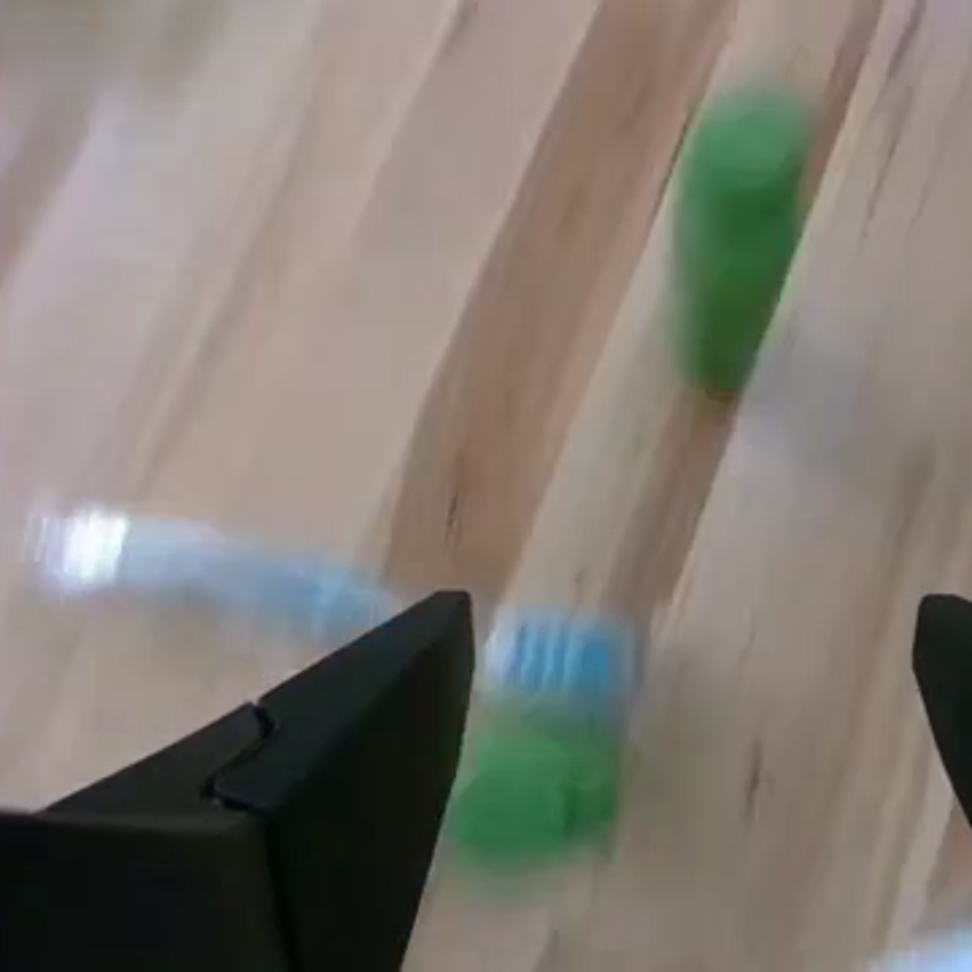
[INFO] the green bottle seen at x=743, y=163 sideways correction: right by 1.4 centimeters
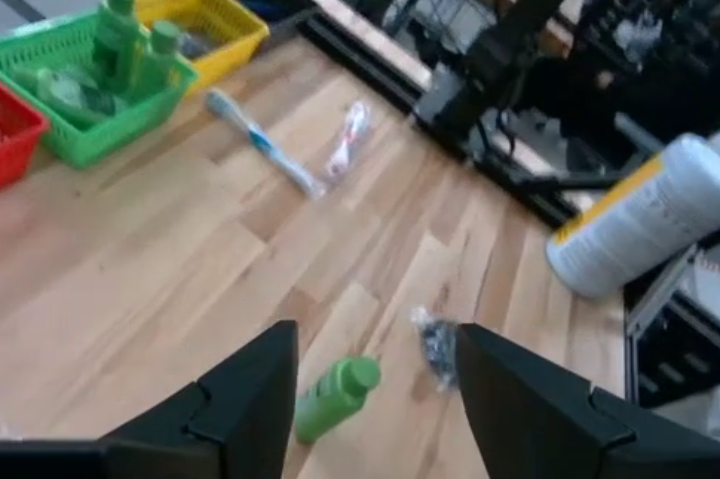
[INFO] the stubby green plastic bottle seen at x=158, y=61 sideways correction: left by 16.9 centimeters
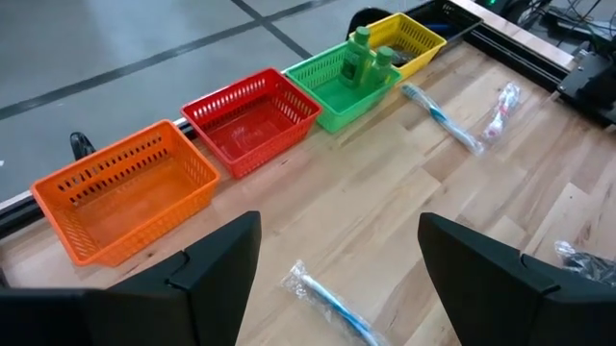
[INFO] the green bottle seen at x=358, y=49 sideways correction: right by 6.3 centimeters
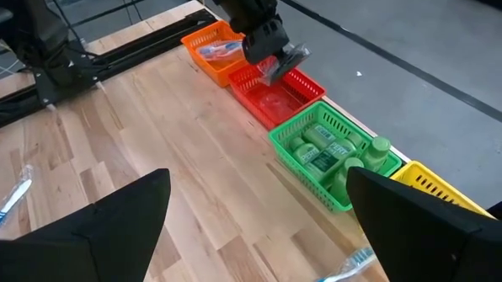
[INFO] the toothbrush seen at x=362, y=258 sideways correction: right by 14.3 centimeters
